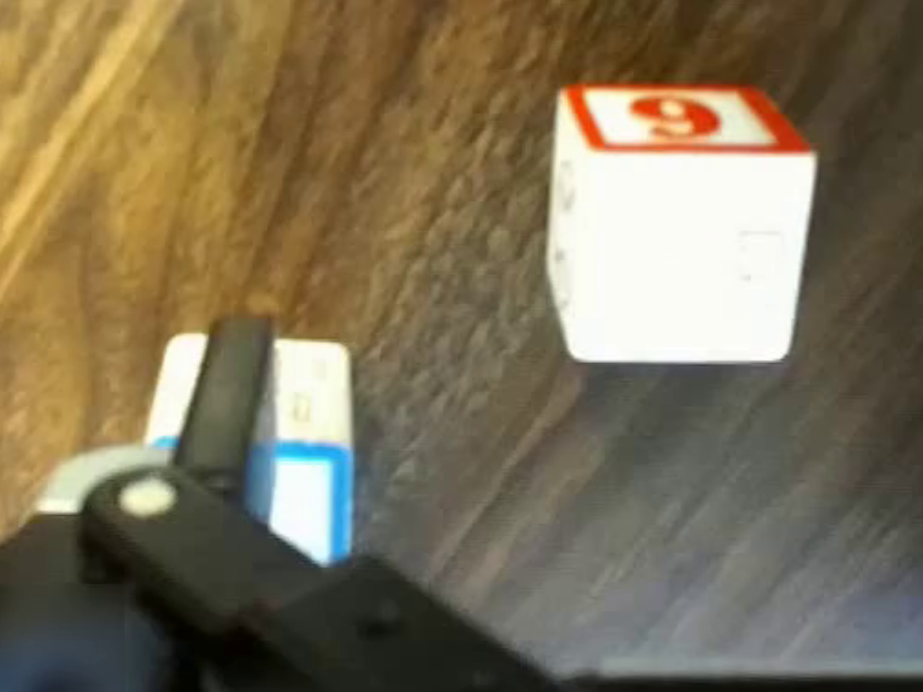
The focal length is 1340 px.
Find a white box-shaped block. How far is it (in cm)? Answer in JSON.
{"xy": [684, 173], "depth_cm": 17.2}
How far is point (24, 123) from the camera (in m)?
0.20
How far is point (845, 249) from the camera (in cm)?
21.0
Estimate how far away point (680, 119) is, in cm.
18.5
